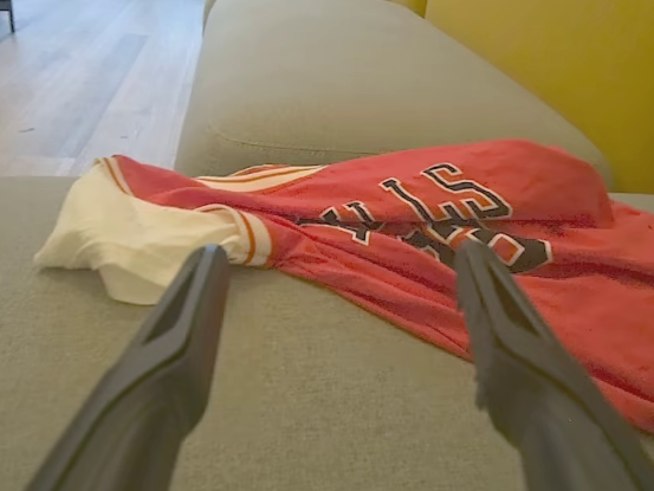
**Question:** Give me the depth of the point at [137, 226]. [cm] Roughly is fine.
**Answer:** 35 centimetres

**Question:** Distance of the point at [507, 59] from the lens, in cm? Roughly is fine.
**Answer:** 114 centimetres

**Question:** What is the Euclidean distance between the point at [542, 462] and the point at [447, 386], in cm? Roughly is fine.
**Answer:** 22 centimetres

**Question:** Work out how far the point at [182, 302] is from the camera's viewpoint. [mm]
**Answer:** 95 millimetres

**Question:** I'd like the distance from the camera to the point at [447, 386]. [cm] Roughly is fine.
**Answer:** 29 centimetres

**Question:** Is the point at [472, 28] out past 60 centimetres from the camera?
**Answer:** yes

